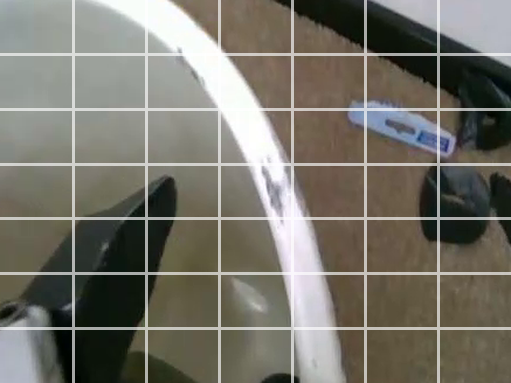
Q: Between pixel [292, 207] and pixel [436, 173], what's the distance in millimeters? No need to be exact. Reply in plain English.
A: My estimate is 305 mm.
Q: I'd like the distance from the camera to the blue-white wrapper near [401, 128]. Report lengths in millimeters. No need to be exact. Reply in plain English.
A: Around 382 mm.
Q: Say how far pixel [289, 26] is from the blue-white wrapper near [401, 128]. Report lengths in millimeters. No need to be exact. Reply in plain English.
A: Roughly 158 mm in a straight line.
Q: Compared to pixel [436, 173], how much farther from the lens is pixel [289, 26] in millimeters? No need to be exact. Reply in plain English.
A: Roughly 79 mm.
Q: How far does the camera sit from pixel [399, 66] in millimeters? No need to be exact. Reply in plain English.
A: It's roughly 399 mm from the lens.
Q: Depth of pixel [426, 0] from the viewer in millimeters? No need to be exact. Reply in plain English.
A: The depth is 319 mm.
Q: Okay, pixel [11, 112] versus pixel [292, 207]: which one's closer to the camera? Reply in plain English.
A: That would be pixel [292, 207].
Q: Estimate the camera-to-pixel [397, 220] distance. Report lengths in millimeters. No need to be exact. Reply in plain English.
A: I'd estimate 362 mm.
